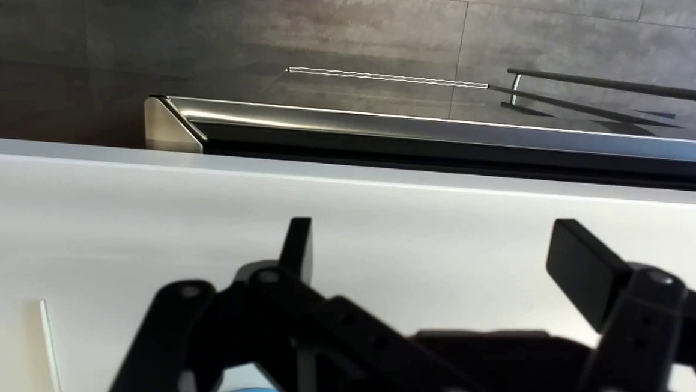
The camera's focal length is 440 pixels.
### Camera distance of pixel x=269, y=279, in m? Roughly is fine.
0.11 metres

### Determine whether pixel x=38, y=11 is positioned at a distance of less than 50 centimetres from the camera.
no

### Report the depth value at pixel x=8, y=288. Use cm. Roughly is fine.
32 centimetres

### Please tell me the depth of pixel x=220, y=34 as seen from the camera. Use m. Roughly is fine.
1.07 metres

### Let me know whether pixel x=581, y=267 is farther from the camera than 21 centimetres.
no

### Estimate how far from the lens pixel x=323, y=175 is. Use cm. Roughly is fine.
32 centimetres

